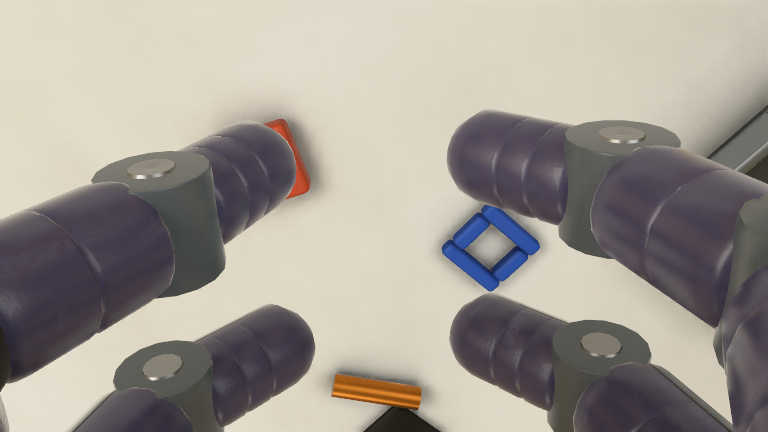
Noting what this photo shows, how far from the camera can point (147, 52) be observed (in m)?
0.382

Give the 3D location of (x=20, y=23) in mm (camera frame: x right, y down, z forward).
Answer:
(-197, -104, 374)

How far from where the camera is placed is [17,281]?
90 mm

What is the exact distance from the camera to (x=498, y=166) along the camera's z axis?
0.130 m

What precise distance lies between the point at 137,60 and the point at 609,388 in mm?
334

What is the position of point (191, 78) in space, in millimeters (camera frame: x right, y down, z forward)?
(-108, -77, 389)

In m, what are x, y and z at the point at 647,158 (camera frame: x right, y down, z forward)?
(0.042, -0.009, 0.109)

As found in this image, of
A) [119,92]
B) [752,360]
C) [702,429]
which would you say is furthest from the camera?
[119,92]

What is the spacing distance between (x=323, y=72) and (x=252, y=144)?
0.266 m

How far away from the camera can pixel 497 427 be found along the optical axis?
502 mm

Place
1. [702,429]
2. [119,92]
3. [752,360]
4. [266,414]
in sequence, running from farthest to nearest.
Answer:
[266,414], [119,92], [702,429], [752,360]

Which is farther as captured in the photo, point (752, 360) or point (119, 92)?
point (119, 92)

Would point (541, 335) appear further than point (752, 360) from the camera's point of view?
Yes

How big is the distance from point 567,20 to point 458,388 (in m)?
0.257

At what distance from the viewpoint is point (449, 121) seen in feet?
1.320

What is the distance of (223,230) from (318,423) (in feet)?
1.323

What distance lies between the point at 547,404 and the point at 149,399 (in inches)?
3.11

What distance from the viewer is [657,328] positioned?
0.468 m

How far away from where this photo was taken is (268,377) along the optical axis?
14.8 centimetres

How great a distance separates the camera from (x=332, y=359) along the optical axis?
47.4 centimetres

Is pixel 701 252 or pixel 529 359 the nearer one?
pixel 701 252

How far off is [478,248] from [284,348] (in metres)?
0.299

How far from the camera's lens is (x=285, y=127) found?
1.277 ft
